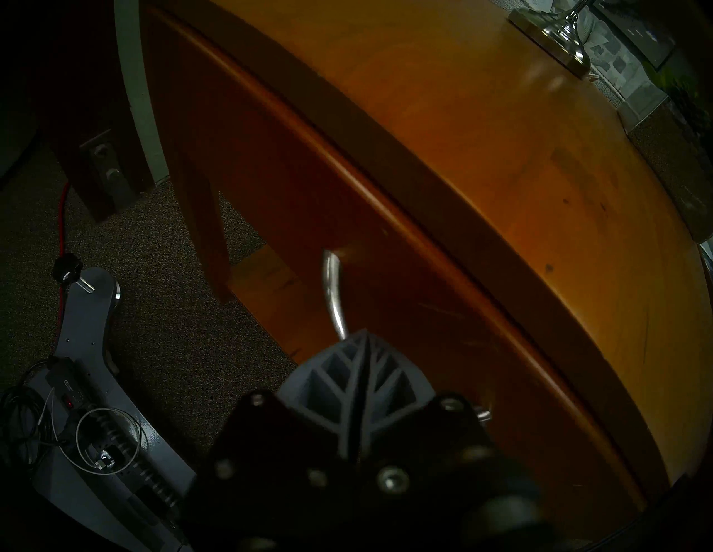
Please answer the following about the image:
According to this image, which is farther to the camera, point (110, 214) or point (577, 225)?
point (110, 214)

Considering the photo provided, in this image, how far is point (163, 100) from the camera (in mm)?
174

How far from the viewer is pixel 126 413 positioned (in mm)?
394

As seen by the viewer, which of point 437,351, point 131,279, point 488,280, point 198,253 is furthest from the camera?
point 131,279

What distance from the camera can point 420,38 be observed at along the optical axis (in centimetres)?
11.5

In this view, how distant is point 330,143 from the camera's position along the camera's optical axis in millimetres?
93

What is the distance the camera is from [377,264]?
0.110m

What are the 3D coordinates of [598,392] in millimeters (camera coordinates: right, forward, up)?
(80, 72, -39)

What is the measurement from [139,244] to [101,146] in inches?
9.61

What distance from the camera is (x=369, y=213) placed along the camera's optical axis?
3.69 inches

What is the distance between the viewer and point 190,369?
54.2 cm

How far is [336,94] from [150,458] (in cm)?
58.3

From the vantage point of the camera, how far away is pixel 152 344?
53.5 cm

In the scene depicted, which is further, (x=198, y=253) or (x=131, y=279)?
(x=131, y=279)

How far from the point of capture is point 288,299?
21.73 inches

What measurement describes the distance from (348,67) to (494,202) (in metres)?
0.063

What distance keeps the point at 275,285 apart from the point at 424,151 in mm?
517

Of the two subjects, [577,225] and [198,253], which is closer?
[577,225]

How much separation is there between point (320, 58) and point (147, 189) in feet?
2.638

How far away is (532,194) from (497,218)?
2.5 cm

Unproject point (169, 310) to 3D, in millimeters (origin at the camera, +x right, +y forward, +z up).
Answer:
(-411, 573, -84)

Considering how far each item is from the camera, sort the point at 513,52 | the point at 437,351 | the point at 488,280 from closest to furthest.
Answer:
the point at 488,280 → the point at 437,351 → the point at 513,52

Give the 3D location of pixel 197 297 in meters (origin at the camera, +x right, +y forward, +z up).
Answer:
(-0.358, 0.606, -0.056)
